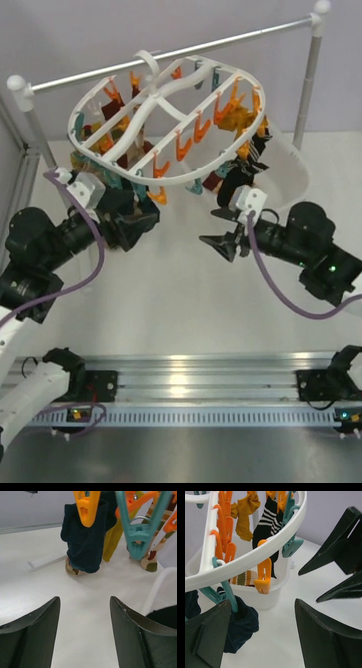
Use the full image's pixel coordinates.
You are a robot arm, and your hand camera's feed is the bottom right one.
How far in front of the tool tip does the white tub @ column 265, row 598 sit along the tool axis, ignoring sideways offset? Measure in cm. About 19.5 centimeters along the axis.
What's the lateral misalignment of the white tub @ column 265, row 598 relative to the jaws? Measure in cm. It's 1.0 centimeters right.
